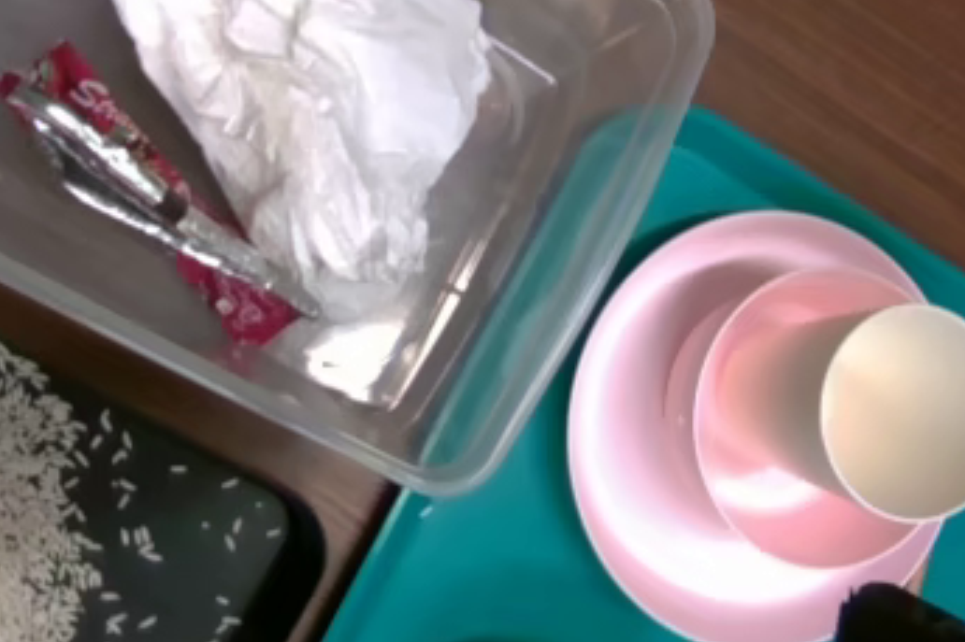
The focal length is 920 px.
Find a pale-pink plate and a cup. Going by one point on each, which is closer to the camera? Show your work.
Pale-pink plate: pixel (741, 601), depth ≈ 39.4 cm
Cup: pixel (865, 396), depth ≈ 32.6 cm
Depths: 32.6 < 39.4
Answer: cup
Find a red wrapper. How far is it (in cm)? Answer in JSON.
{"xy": [253, 312], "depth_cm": 34.4}
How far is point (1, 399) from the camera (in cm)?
34.0
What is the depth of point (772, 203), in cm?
40.6
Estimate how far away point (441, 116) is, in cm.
34.9
